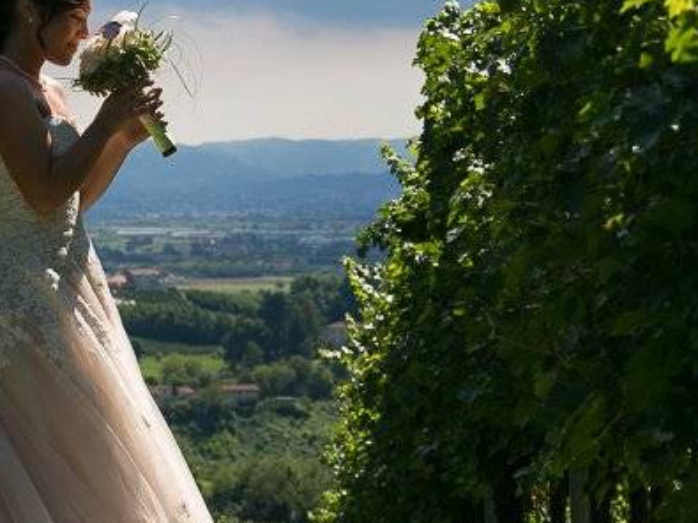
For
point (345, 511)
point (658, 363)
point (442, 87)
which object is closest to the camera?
point (658, 363)

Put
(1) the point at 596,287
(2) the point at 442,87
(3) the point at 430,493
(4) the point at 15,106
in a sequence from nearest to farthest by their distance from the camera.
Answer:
(1) the point at 596,287, (4) the point at 15,106, (2) the point at 442,87, (3) the point at 430,493

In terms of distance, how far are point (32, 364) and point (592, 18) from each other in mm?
2624

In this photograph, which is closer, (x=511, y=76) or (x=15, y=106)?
(x=15, y=106)

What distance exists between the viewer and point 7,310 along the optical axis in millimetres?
6675

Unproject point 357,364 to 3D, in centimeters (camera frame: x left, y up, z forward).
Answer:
(-15, -178, 2872)

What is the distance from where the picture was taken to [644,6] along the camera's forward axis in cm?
574

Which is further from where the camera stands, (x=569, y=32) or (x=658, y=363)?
(x=569, y=32)

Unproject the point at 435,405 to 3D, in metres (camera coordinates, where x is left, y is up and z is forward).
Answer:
(-0.76, -1.27, 14.73)

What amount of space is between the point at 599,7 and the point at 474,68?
4269 millimetres

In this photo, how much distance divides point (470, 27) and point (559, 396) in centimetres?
860

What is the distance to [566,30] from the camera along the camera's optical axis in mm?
6894

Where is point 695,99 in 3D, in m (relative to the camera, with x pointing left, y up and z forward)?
(-0.79, 0.37, 3.89)

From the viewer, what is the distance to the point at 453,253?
11.1 m

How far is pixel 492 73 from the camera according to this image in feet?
27.9

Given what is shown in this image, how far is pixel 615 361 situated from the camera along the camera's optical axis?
5.23 meters

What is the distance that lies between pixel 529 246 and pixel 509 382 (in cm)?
447

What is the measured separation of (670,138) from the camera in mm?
4529

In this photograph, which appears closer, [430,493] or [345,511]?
[430,493]

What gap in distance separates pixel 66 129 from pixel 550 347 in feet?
7.57

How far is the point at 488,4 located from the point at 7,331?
16.7ft

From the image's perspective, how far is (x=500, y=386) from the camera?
9834 millimetres

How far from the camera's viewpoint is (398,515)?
2324 cm
